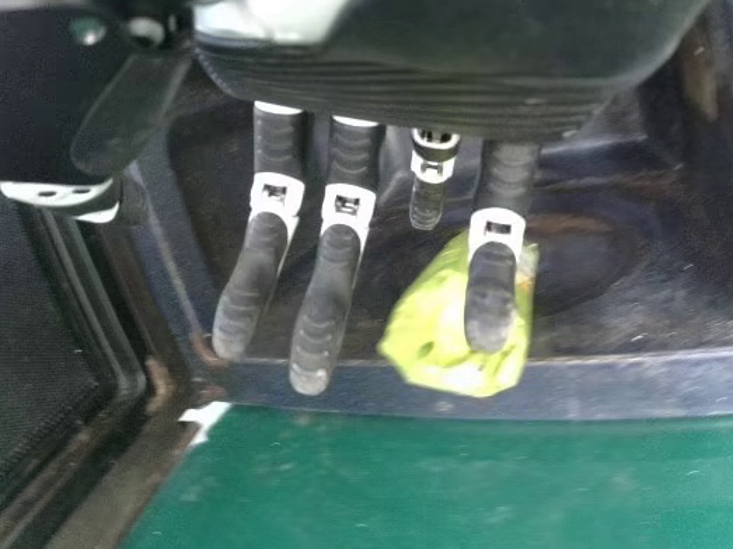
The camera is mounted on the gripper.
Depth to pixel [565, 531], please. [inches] Roughly 7.3 inches.
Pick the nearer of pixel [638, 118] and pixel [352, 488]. Pixel [352, 488].
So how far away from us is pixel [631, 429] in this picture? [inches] Roughly 8.5 inches.
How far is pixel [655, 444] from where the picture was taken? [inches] Roughly 8.0 inches.
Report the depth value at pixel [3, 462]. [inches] Roughly 7.9 inches.
